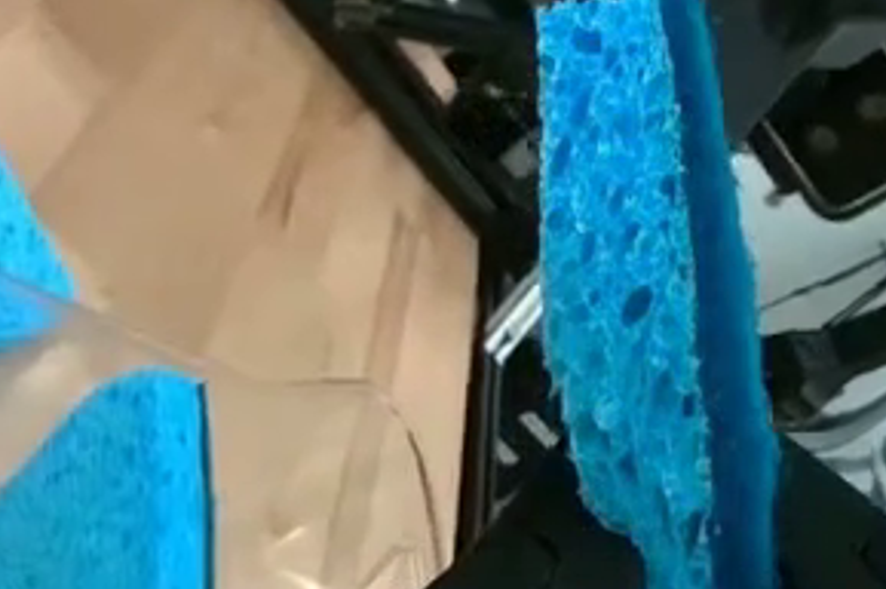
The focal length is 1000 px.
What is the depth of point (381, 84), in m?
0.73
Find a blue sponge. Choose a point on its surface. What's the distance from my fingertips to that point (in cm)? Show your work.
Where the fingertips would meet: pixel (629, 434), depth ≈ 11.0 cm
Blue sponge: pixel (645, 265), depth ≈ 8.1 cm
Forward = object depth − fingertip depth = 8.1 − 11.0 = -2.9 cm
Right of the fingertips ≈ -0.1 cm
Down from the fingertips ≈ -1.9 cm
Straight-line distance = √(forward² + right² + down²) = √((-2.9)² + (-0.1)² + (-1.9)²) = 3.5 cm
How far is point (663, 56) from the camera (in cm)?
8.9
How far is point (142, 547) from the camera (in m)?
0.23
